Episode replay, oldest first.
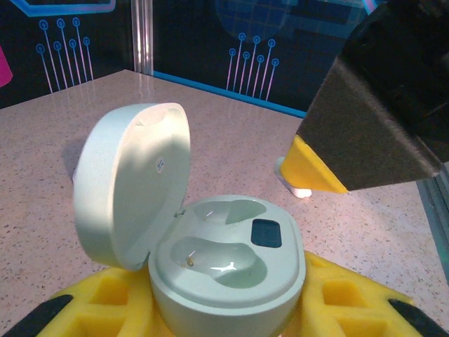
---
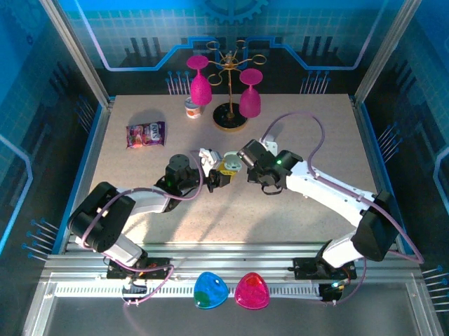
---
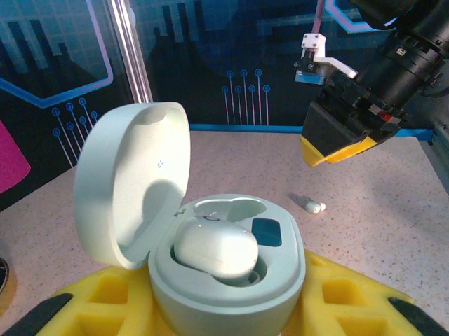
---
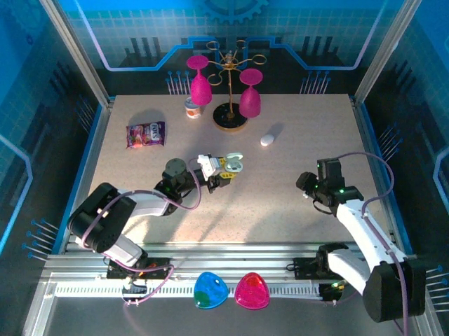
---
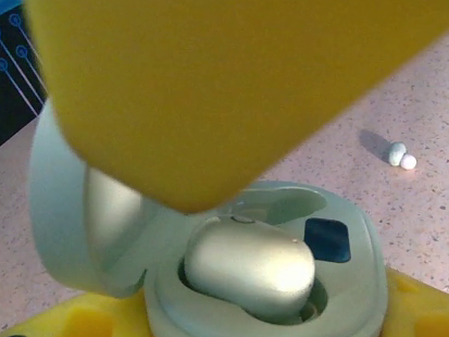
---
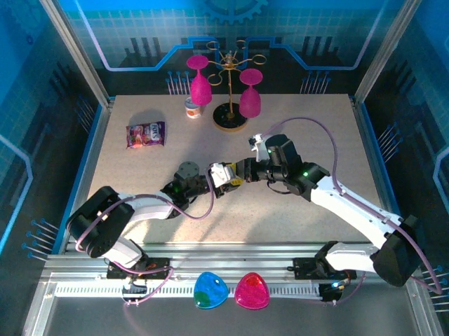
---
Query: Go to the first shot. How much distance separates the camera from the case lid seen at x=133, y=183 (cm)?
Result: I'd estimate 7.6 cm.
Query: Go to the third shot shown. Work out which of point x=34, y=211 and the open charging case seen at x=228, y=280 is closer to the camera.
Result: That's the open charging case seen at x=228, y=280.
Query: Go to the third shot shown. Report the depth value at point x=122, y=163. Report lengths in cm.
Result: Estimated at 7.2 cm.
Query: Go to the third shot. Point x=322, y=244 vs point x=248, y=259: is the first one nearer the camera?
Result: nope
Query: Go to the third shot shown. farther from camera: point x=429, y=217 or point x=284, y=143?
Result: Point x=284, y=143, it's more distant.
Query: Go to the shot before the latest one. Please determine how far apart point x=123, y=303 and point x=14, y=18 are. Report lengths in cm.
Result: My estimate is 64.1 cm.
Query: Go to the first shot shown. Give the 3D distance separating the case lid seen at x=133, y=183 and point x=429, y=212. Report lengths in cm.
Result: Roughly 47.5 cm in a straight line.
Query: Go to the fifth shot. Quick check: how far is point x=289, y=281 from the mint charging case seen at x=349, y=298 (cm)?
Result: I get 0.9 cm.
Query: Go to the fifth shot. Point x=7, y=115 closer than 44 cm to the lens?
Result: nope
